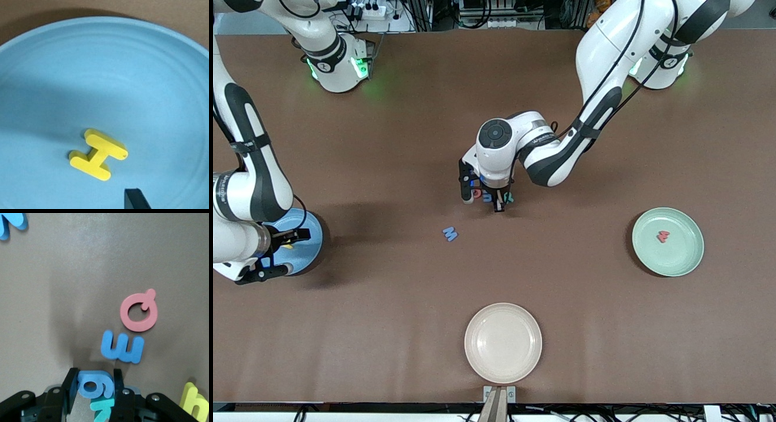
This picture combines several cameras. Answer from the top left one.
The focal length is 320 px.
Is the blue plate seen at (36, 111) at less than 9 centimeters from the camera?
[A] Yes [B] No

[B]

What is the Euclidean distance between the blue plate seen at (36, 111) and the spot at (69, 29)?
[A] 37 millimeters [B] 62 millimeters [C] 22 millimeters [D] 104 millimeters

[B]

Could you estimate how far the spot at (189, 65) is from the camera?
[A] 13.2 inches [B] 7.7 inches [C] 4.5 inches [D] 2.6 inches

[B]

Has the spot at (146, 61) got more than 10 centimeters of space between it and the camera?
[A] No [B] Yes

[B]

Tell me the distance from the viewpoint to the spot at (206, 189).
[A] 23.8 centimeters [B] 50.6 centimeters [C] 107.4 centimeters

[A]

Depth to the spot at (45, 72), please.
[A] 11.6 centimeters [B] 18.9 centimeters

[B]

